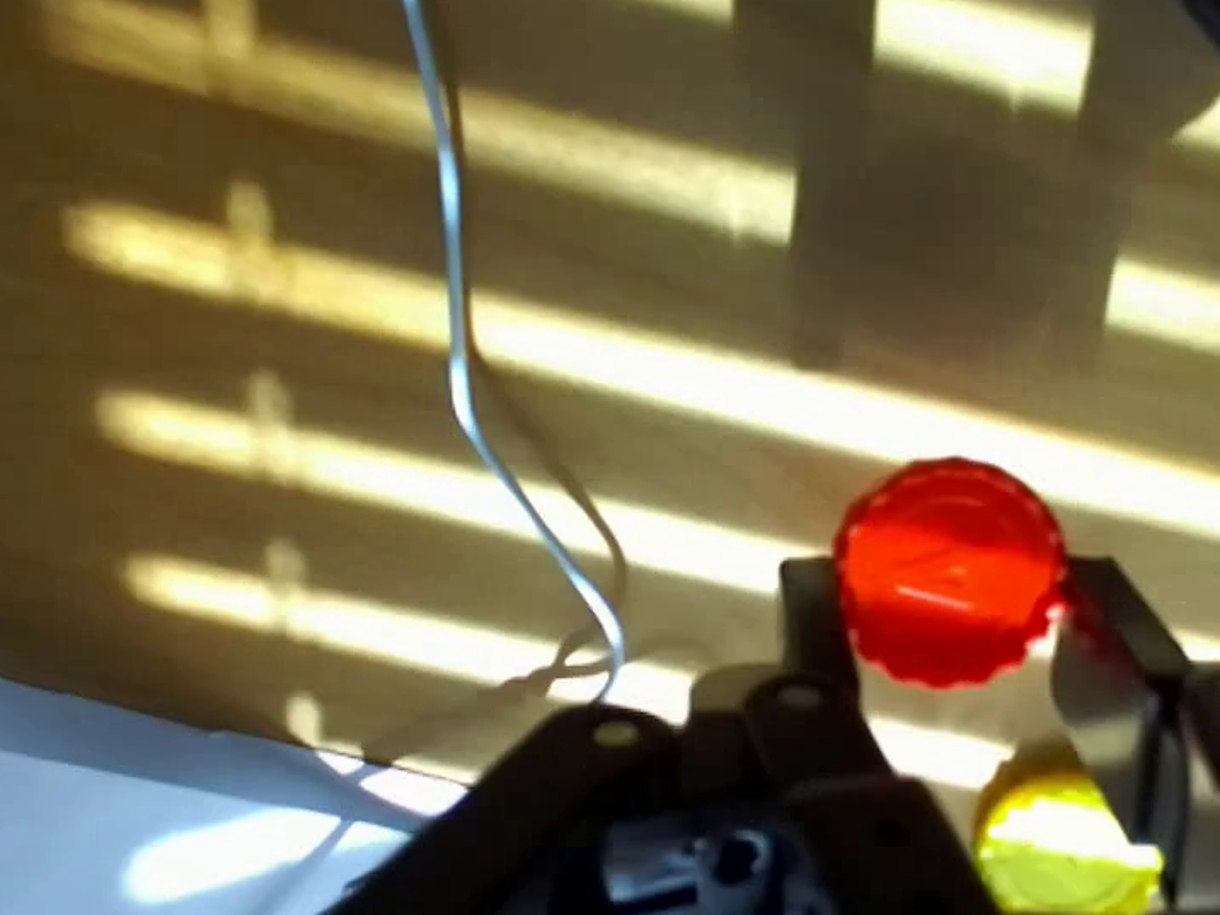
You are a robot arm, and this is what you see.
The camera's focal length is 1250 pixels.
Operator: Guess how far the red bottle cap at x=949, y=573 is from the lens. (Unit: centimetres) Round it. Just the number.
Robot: 16
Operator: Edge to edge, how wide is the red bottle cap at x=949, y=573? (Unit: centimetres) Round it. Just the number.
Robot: 3
